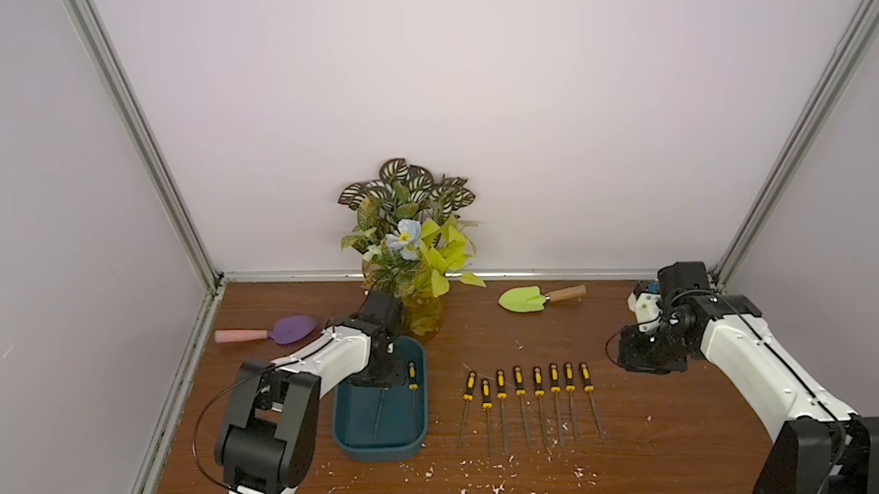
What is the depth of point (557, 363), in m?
1.075
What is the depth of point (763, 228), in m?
1.128
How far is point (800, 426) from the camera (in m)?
0.485
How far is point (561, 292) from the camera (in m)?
1.182
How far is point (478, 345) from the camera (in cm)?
113.0
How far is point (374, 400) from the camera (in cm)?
102.1
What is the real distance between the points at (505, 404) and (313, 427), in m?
0.500
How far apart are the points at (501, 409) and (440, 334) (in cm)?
21.7
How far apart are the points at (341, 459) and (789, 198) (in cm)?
99.8
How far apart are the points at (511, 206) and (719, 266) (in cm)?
53.5
